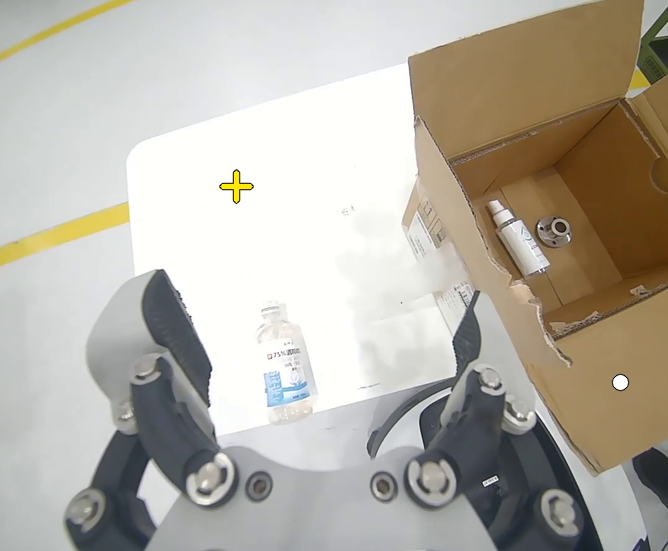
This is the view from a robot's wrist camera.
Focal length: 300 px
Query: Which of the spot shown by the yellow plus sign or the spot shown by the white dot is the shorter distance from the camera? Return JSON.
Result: {"value": "spot shown by the white dot"}
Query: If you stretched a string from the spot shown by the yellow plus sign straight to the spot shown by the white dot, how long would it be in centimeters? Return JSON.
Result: {"value_cm": 59.1}
